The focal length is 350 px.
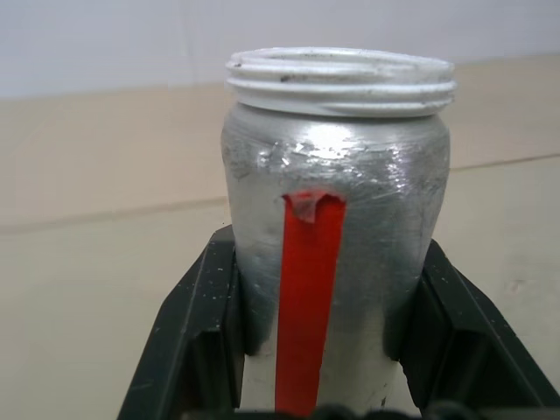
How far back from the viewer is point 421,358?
0.224ft

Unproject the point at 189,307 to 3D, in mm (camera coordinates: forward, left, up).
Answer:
(61, 17, -18)

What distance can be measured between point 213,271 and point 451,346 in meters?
0.046

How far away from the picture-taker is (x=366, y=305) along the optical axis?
64 millimetres

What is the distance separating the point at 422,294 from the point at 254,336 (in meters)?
0.036

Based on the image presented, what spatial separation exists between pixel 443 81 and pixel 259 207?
0.039 m

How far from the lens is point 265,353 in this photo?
0.074 m

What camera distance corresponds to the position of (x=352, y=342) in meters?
0.067

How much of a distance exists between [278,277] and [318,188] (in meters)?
0.019

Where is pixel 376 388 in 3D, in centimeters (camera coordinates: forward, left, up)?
(7.7, -2.1, -4.1)

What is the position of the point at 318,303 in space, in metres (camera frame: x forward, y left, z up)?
(0.061, -0.006, -0.017)

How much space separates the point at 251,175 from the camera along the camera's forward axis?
61 millimetres

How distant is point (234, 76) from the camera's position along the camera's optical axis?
6.3 cm

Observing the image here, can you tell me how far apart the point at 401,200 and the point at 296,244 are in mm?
19

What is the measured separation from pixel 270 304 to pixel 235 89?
0.136 feet

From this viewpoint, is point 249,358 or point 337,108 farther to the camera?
point 249,358

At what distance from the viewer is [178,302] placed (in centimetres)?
6.3

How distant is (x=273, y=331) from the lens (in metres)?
0.070

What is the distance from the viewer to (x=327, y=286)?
0.198ft
